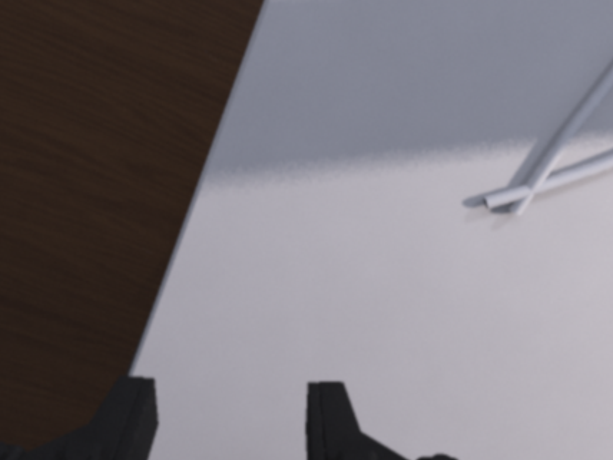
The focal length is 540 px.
**Question:** Of the two, the spot at pixel <512, 152> and the spot at pixel <92, 270>, which one is farther back?
**Answer:** Looks like the spot at pixel <92, 270>.

**Question:** Which is farther away in this picture, the spot at pixel <5, 5> or the spot at pixel <192, 230>?
**Answer:** The spot at pixel <5, 5> sits farther back.

**Question:** camera to the spot at pixel <542, 456> distance pls
**Answer:** I'd estimate 0.324 meters.

**Question:** For the spot at pixel <79, 403> and the spot at pixel <138, 231>, whose distance to the camera is larger?
**Answer:** Probably the spot at pixel <79, 403>.

